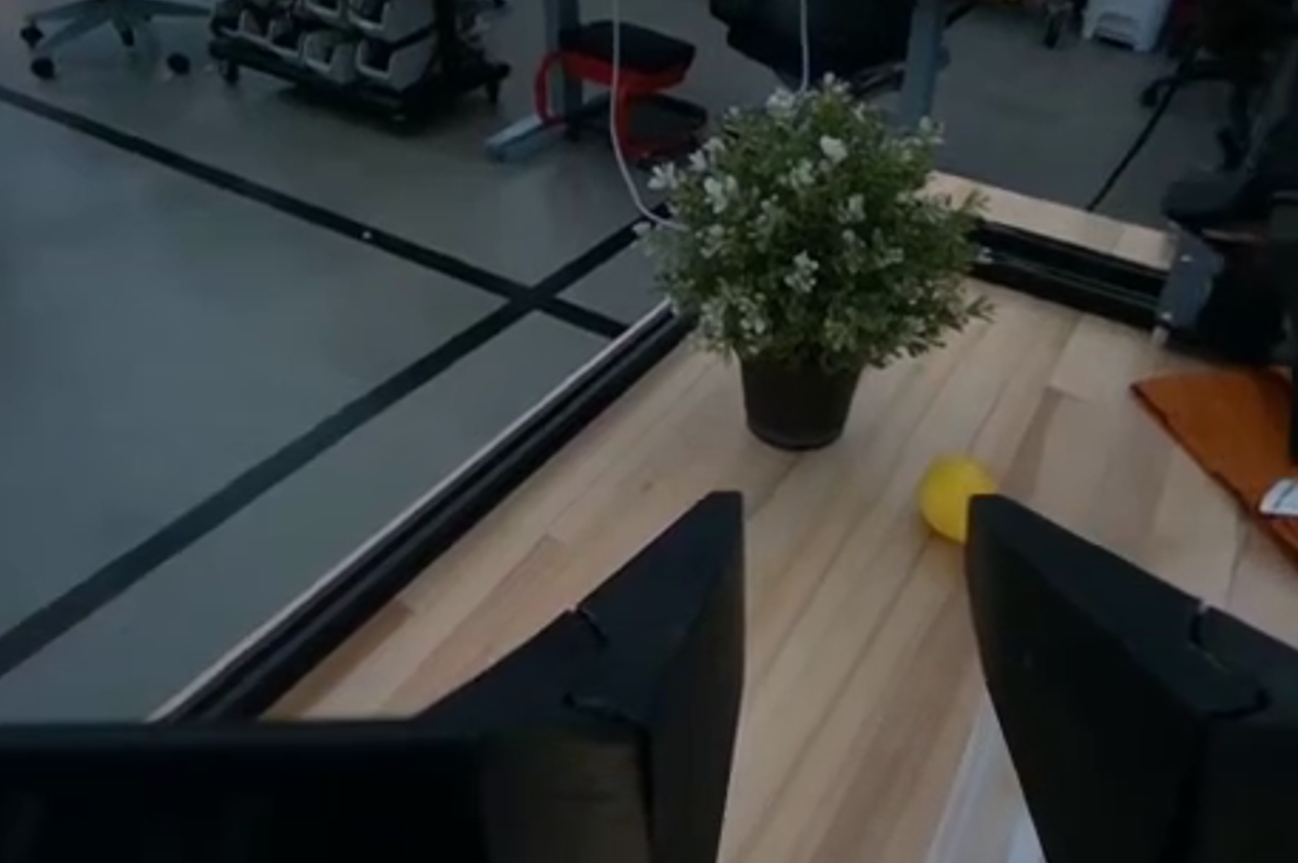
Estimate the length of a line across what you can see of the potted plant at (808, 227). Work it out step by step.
Real size ~ 15.9 cm
Edges: (734, 111), (893, 359)
Size in the image = sqrt((893 - 734)**2 + (359 - 111)**2) = 295 px
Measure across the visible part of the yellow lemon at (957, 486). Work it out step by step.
Real size ~ 4.5 cm
Edges: (932, 526), (974, 462)
Size in the image = sqrt((974 - 932)**2 + (526 - 462)**2) = 77 px
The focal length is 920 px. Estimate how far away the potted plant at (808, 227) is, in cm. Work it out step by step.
Distance from the camera = focal length * real size / size in the image = 920 * 15.9 / 295 = 49.6 cm
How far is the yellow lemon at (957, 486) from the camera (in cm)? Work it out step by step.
Distance from the camera = focal length * real size / size in the image = 920 * 4.5 / 77 = 53.8 cm
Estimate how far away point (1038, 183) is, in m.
3.152
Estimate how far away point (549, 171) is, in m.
2.941
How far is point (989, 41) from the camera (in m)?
4.460
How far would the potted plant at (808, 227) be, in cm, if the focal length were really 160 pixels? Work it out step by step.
Distance from the camera = focal length * real size / size in the image = 160 * 15.9 / 295 = 8.6 cm
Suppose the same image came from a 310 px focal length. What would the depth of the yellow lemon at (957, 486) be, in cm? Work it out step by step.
Distance from the camera = focal length * real size / size in the image = 310 * 4.5 / 77 = 18.1 cm
